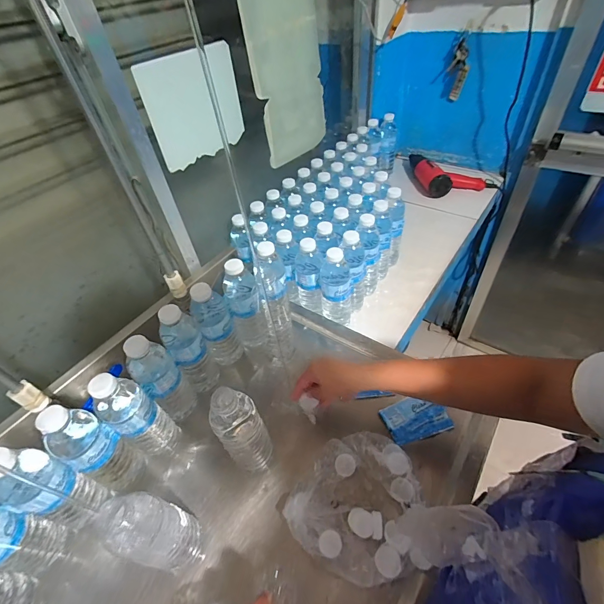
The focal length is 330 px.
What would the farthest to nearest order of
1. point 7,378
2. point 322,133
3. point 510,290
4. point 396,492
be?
1. point 510,290
2. point 322,133
3. point 396,492
4. point 7,378

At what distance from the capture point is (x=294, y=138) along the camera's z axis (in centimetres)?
82.8

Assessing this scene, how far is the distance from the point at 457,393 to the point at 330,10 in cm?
123.8

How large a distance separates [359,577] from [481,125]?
1266mm

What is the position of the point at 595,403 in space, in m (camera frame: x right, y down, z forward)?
(0.281, 0.097, 0.316)

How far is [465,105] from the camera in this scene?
1.07 m

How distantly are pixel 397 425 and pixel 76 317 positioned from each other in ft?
1.99

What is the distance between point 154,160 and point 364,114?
0.79 meters

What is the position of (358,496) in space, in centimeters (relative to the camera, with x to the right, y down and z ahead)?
(8.3, 28.7, 48.8)

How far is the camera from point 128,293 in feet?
2.26

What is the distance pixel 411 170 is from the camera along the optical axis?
1.15m

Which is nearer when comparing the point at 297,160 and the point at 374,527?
the point at 374,527

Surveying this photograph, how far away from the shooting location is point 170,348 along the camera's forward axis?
51.4 cm

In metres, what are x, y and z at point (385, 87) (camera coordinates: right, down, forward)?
(0.271, -0.693, 1.066)

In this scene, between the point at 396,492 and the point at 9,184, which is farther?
the point at 9,184

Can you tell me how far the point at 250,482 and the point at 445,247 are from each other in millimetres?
754

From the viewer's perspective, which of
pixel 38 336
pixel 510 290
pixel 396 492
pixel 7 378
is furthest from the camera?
pixel 510 290

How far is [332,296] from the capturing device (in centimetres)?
66.0

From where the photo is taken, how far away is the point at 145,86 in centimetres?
52.1

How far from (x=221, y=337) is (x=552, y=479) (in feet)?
1.54

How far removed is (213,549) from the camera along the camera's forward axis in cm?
46.7

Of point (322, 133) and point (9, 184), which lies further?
point (322, 133)

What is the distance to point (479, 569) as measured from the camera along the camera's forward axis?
0.25 meters
